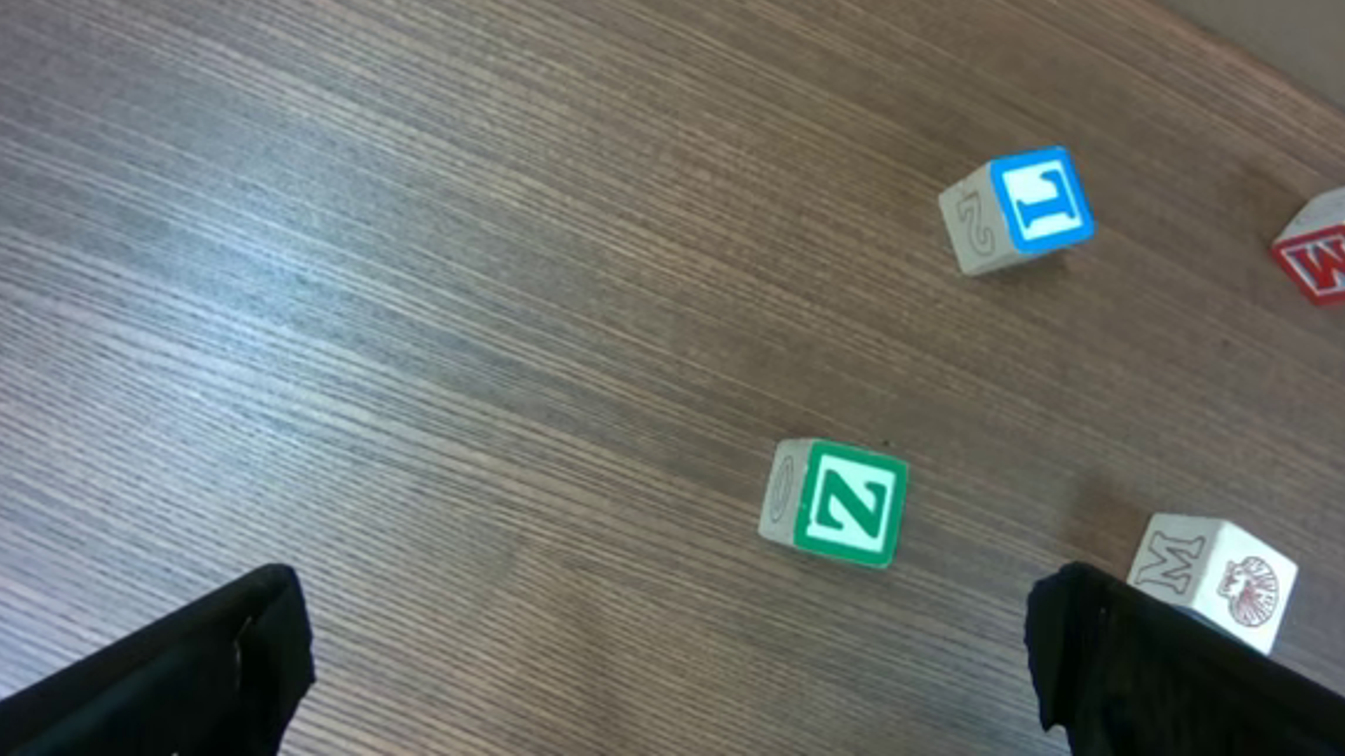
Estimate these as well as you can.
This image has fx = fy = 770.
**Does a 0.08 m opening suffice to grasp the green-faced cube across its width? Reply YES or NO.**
YES.

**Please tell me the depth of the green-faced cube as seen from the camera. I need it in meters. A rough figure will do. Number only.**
0.21

